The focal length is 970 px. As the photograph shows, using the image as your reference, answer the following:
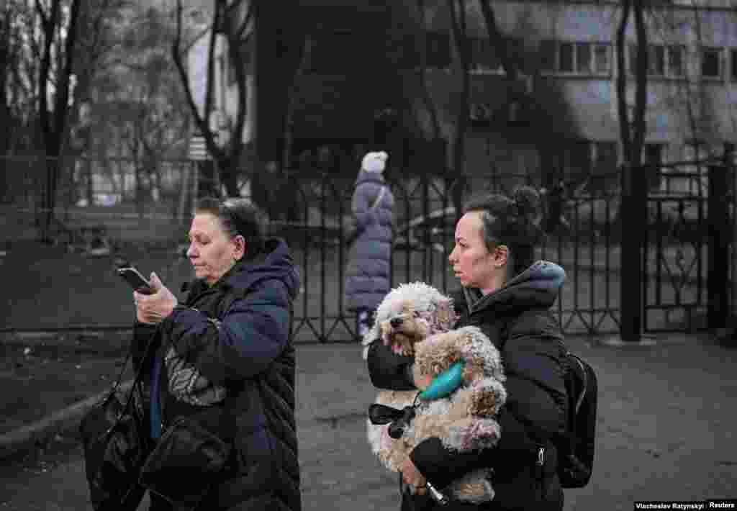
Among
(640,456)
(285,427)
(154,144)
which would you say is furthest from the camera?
(154,144)

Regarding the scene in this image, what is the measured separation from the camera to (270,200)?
14.3 m

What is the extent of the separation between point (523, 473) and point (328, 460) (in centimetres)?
369

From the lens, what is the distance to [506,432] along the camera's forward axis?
2.66 metres

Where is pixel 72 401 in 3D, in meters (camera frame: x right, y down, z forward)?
(-2.33, 1.15, 7.62)

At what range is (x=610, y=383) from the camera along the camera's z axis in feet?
29.0

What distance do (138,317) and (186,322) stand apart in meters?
0.23

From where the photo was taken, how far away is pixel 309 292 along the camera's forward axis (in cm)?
1661

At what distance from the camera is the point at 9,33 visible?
81.5 ft

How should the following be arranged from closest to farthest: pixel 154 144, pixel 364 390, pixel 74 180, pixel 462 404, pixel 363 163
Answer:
pixel 462 404 → pixel 364 390 → pixel 363 163 → pixel 74 180 → pixel 154 144

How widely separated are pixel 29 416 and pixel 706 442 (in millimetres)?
4835

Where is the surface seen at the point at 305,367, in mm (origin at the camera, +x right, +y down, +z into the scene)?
(-633, 1124, 9742)

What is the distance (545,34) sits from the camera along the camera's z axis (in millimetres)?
39656

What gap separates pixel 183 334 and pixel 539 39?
37.9 m

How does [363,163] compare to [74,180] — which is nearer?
[363,163]

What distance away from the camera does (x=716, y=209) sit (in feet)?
36.2

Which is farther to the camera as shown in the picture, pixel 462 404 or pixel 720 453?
pixel 720 453

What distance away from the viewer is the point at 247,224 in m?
3.73

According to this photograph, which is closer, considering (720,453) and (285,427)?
(285,427)

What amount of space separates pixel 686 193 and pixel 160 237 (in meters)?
7.42

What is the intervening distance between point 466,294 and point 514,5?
3709 centimetres

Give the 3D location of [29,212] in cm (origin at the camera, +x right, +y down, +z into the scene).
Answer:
(-463, -58, 1323)

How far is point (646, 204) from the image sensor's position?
10.7 m
